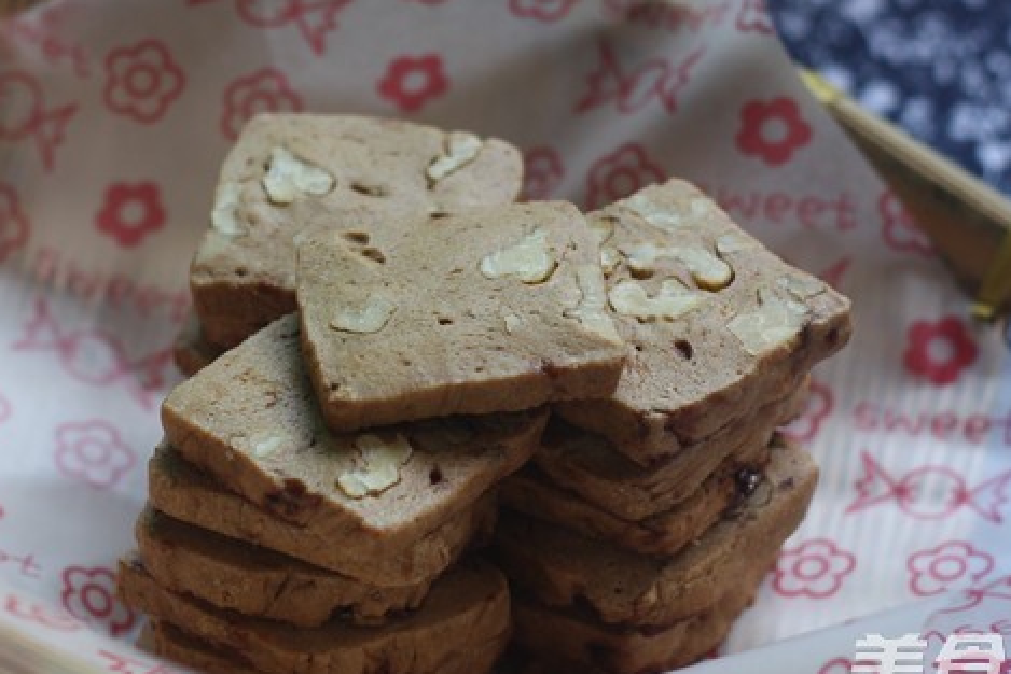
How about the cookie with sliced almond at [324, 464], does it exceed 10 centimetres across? Nope.
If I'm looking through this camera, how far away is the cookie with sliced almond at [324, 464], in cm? 36.6 centimetres.
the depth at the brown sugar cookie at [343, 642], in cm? 37.3 centimetres.
